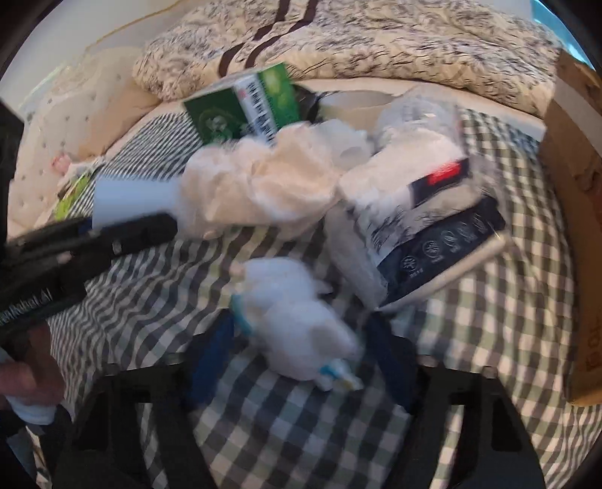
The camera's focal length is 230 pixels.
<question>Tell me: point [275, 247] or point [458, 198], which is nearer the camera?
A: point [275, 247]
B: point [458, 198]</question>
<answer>B</answer>
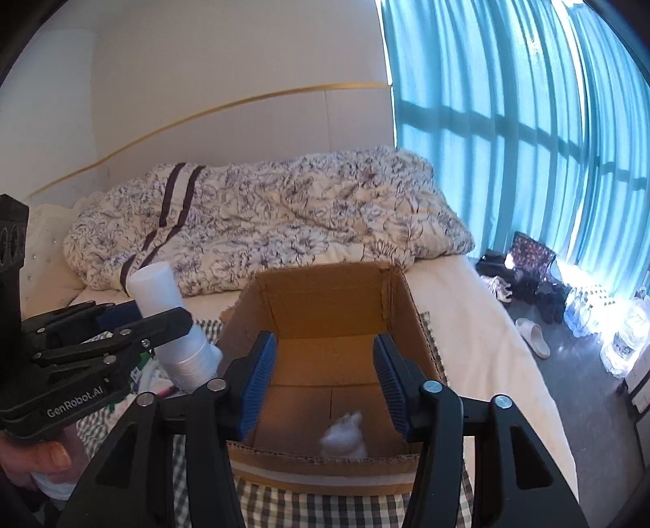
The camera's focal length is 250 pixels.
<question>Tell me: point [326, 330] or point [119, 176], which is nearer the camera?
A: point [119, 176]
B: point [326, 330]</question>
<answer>B</answer>
